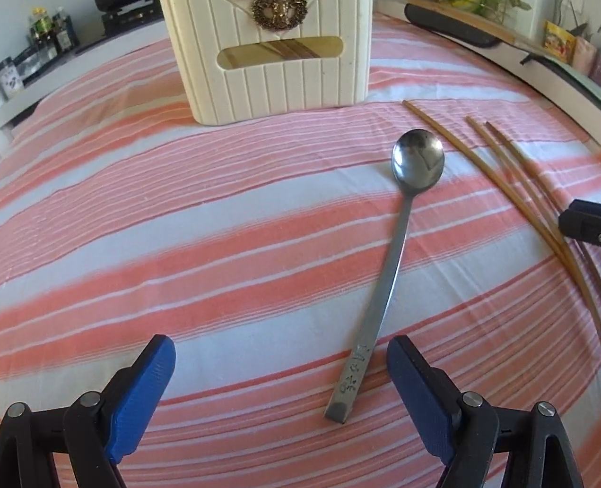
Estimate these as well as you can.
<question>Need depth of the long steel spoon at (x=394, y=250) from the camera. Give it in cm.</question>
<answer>14.4</answer>
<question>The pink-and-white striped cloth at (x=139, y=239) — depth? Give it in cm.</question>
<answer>15.2</answer>
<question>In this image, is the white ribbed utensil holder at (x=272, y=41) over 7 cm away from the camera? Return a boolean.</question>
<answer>true</answer>
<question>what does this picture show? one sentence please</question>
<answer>a gripper with blue pads is over a striped cloth with a long metal spoon, some thin sticks and a cream ribbed container on it.</answer>
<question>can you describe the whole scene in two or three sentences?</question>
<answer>a table is covered with a pink and white striped cloth, and a long-handled metal spoon lies on it near a few thin brown sticks. a cream ribbed container with a slot and a round ornament on its front stands at the back. two black gripper fingers with blue pads reach in from the bottom, and some bottles and other clutter show in the background.</answer>
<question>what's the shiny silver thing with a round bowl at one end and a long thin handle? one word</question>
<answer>spoon</answer>
